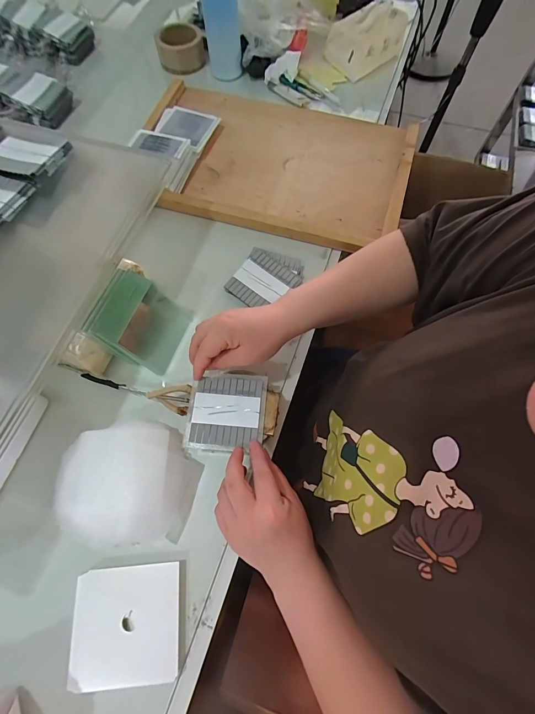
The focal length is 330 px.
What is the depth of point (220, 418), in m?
0.38
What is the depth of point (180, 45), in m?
0.67
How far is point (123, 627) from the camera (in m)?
0.33
